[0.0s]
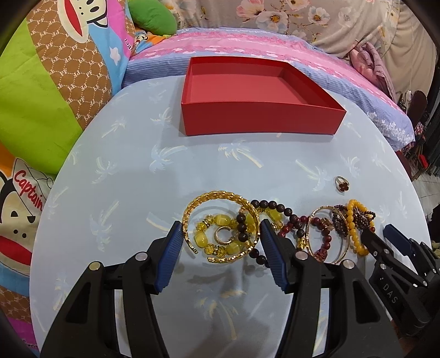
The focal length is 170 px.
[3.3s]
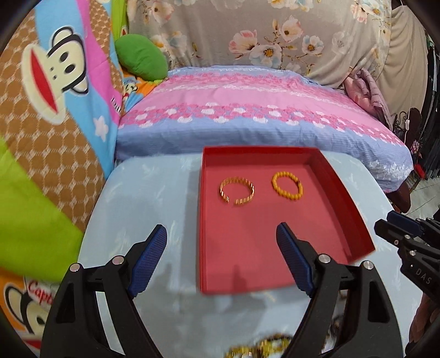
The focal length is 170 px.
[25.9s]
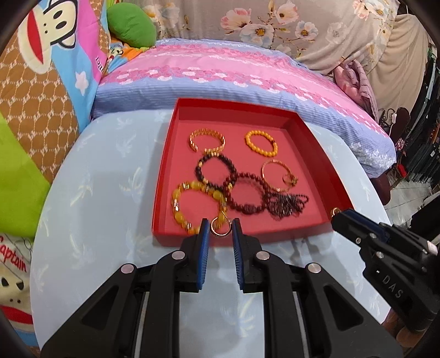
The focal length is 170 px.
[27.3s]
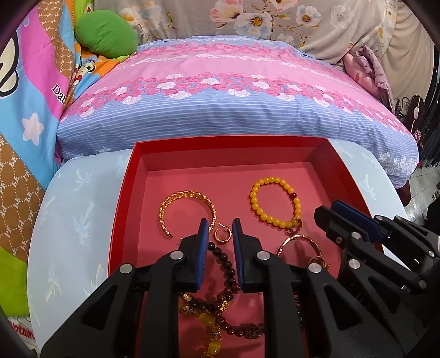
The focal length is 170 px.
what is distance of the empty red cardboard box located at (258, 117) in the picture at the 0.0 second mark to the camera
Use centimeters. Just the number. 19.8
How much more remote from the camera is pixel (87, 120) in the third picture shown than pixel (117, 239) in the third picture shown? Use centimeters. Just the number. 12.9
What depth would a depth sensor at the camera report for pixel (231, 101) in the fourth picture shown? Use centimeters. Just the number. 25.8
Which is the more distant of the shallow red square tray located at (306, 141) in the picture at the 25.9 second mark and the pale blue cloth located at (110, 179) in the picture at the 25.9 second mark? shallow red square tray
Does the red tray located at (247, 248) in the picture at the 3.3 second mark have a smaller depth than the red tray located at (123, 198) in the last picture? Nope.
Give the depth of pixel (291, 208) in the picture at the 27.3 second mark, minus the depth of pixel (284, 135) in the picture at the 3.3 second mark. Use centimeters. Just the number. -21.7
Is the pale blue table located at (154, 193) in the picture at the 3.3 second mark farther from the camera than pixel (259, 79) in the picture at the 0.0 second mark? Nope.
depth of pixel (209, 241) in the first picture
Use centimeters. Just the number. 13.9
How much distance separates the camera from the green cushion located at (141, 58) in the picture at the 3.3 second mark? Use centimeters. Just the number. 56.8
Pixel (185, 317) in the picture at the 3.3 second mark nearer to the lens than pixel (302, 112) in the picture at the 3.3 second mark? Yep.
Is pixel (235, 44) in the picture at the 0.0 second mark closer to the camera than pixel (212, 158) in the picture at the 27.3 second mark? Nope.
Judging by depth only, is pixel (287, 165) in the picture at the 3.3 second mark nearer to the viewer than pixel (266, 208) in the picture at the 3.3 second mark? Nope.
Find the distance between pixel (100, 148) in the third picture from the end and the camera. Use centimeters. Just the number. 29.1
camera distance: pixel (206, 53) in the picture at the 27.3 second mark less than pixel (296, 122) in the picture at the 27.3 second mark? Nope.
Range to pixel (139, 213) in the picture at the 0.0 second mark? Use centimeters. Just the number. 15.0
